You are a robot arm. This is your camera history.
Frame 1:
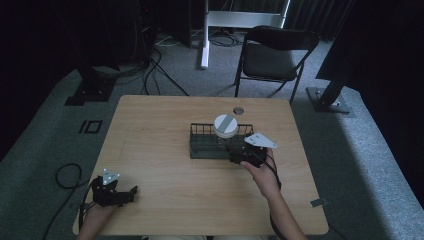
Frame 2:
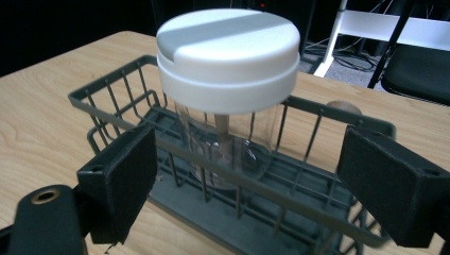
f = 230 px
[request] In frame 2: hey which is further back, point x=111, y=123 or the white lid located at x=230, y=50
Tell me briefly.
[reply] Of the two, point x=111, y=123 and the white lid located at x=230, y=50, the farther is point x=111, y=123.
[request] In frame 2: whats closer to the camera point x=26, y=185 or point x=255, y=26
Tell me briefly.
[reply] Of point x=255, y=26 and point x=26, y=185, the one nearer the lens is point x=255, y=26.
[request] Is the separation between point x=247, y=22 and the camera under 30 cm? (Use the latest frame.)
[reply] Yes
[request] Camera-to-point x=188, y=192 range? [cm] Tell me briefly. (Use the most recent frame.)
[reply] Point x=188, y=192 sits 21.5 cm from the camera.
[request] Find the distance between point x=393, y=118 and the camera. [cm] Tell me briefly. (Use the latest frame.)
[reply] From where the picture was taken, point x=393, y=118 is about 32.2 cm away.
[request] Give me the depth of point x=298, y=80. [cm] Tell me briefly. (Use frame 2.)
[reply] The distance between the lens and point x=298, y=80 is 40.1 cm.
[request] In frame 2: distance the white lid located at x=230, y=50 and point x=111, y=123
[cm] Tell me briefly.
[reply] Measured in 3D, the distance from the white lid located at x=230, y=50 to point x=111, y=123 is 11.3 cm.
